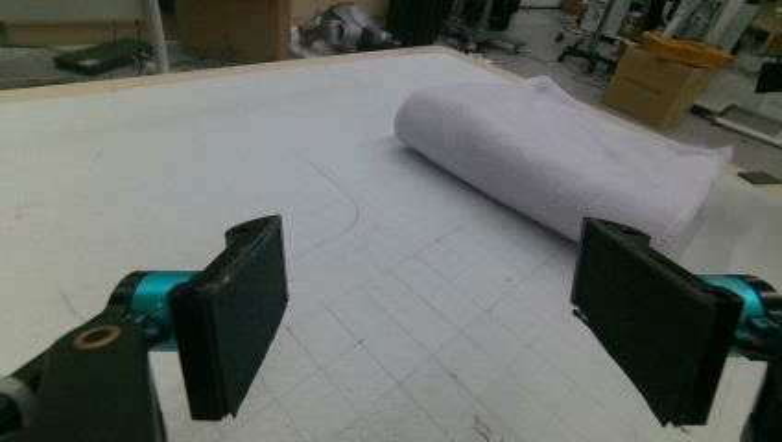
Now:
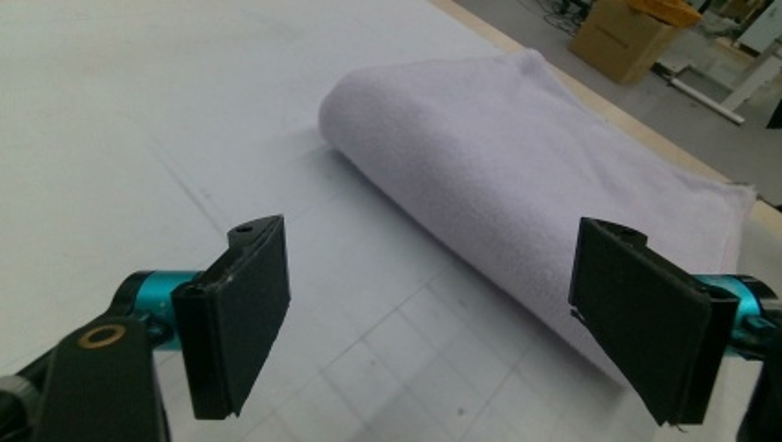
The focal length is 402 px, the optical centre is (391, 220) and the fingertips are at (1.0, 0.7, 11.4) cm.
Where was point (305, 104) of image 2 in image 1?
[381, 124]
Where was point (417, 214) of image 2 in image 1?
[467, 175]
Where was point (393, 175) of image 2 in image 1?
[448, 150]
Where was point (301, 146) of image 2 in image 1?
[383, 145]
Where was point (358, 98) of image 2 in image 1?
[420, 106]
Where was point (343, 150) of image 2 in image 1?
[413, 143]
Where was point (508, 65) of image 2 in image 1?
[525, 87]
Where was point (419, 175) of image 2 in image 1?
[466, 147]
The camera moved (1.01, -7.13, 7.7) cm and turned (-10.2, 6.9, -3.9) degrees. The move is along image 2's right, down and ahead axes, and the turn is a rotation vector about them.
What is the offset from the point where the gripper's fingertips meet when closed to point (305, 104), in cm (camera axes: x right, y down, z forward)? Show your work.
Same point in image 1: (381, 124)
Lens distortion: small
With the camera's turn undone = (381, 124) rotated by (10.2, -6.9, 3.9) degrees = (340, 40)
Parallax in y = 40 - 104 = -64 px
Pixels from centre = 40 - 220 = -180 px
Depth = (focal length * move down - pixels from centre * move ahead) / parallax = (402 * (-7.13) - (-180) * 7.7) / (-64) = (-2866.26 - (-1386)) / (-64) = -1480.26 / (-64) = 23.1 cm
Right of the camera = (x - centre x) * depth / focal length = (305 - 391) * 23.1 / 402 = -4.9 cm
Down from the camera = (y - centre y) * depth / focal length = (104 - 220) * 23.1 / 402 = -6.7 cm
Offset = (right, down, depth) - fingertips = (-4.9, -6.7, 23.1) - (1.0, 0.7, 11.4) = (-5.9, -7.4, 11.7) cm
If I closed now, would that point be between the fingertips? no
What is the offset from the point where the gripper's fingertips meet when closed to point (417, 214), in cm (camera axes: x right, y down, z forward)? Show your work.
Same point in image 1: (467, 175)
Lens distortion: small
With the camera's turn undone = (467, 175) rotated by (10.2, -6.9, 3.9) degrees = (425, 105)
Parallax in y = 105 - 214 = -109 px
Pixels from centre = 105 - 220 = -115 px
Depth = (focal length * move down - pixels from centre * move ahead) / parallax = (402 * (-7.13) - (-115) * 7.7) / (-109) = (-2866.26 - (-885.5)) / (-109) = -1980.76 / (-109) = 18.2 cm
Right of the camera = (x - centre x) * depth / focal length = (417 - 391) * 18.2 / 402 = 1.2 cm
Down from the camera = (y - centre y) * depth / focal length = (214 - 220) * 18.2 / 402 = -0.3 cm
Offset = (right, down, depth) - fingertips = (1.2, -0.3, 18.2) - (1.0, 0.7, 11.4) = (0.2, -1.0, 6.8) cm
If I closed now, would that point be between the fingertips? no
